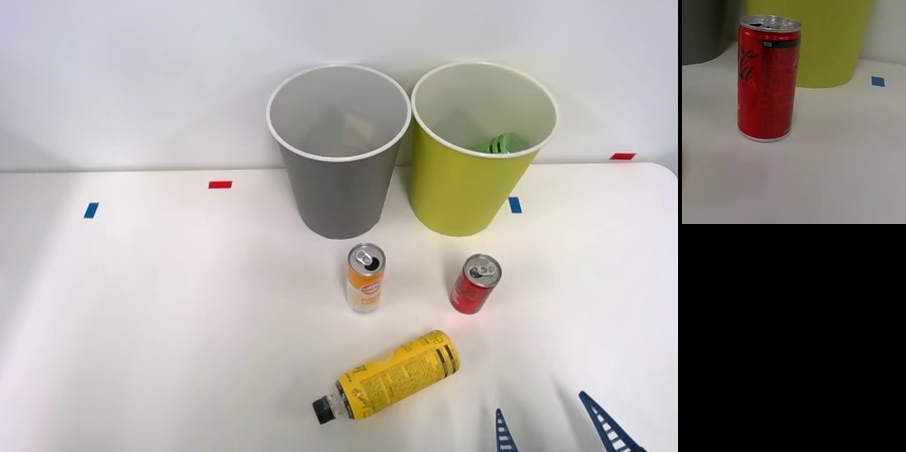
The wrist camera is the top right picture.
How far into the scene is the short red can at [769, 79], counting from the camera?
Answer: 26.2 cm
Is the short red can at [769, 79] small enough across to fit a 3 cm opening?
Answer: no
